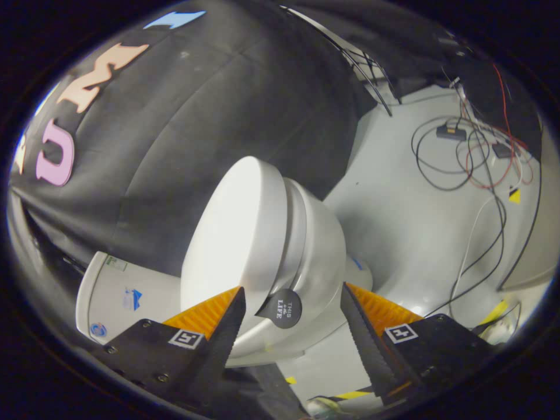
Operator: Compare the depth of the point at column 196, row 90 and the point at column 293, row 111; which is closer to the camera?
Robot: The point at column 196, row 90 is in front.
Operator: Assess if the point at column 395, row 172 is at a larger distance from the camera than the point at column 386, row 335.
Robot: Yes
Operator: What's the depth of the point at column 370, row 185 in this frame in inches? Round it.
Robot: That's 24 inches.
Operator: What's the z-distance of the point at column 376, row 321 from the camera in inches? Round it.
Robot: The point at column 376, row 321 sits about 3 inches away.
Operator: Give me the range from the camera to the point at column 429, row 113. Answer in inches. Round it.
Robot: Close to 18 inches.
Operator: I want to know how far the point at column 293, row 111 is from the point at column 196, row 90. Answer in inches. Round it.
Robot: Somewhere around 13 inches.
